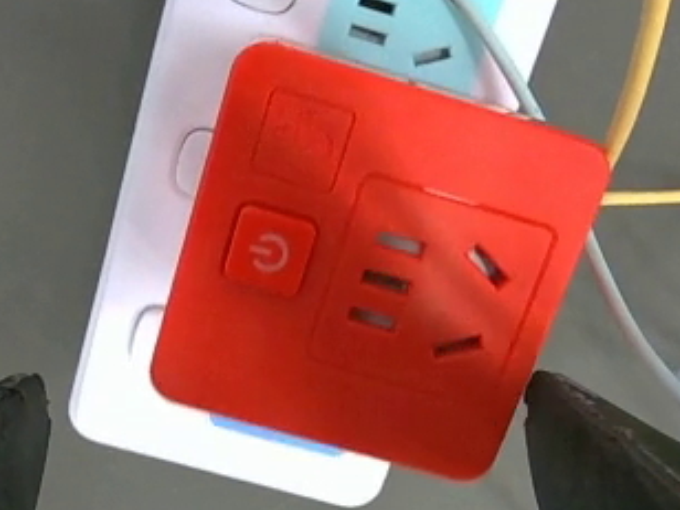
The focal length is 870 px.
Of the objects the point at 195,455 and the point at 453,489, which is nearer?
the point at 195,455

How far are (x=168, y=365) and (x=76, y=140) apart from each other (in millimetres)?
97

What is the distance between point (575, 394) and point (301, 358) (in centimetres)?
4.2

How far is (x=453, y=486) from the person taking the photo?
241mm

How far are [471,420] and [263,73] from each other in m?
0.063

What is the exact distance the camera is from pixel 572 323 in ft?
0.755

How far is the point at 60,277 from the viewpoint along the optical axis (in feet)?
0.722

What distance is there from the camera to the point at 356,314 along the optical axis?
5.25 inches

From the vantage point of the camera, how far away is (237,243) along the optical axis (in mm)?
128

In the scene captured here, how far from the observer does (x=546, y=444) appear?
0.453ft

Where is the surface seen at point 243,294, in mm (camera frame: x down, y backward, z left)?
(6, -132, 15)

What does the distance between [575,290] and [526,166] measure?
10.7cm

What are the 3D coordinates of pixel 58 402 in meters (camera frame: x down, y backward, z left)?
(0.040, -0.229, 0.077)

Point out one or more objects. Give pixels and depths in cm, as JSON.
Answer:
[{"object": "red plug", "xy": [378, 259], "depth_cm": 13.1}]

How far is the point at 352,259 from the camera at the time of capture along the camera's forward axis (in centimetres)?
13.1

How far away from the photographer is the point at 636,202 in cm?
22.0

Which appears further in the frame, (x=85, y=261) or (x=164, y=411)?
(x=85, y=261)
